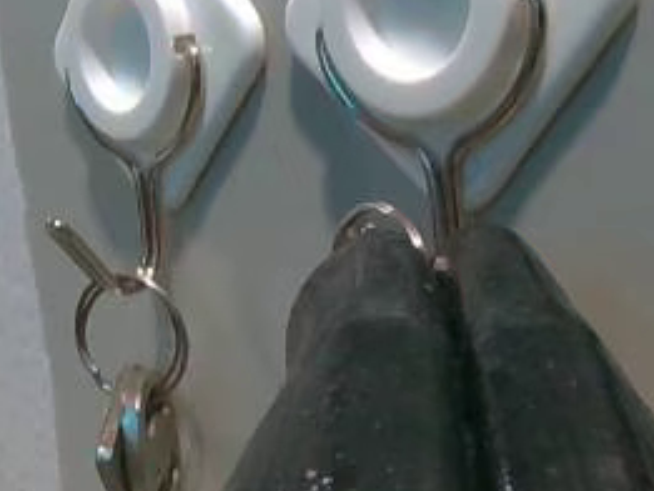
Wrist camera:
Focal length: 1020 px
Input: I want the one farther from the camera, point (x=146, y=18) or point (x=572, y=211). Tell me briefly.
Output: Of the pair point (x=146, y=18) and point (x=572, y=211), the one farther out is point (x=146, y=18).
Input: What distance separates point (x=73, y=171) from the camera? Tell me briefly.
Output: From the lens, point (x=73, y=171) is about 0.196 m away.
Input: Quick sanity check: point (x=647, y=311) more than 0.14 m out from the camera? True or false?
Output: false
Input: For this photo, is point (x=384, y=184) or point (x=78, y=51) closer to the camera? Tell me briefly.
Output: Weighing point (x=384, y=184) against point (x=78, y=51) for camera distance, the nearer is point (x=384, y=184).
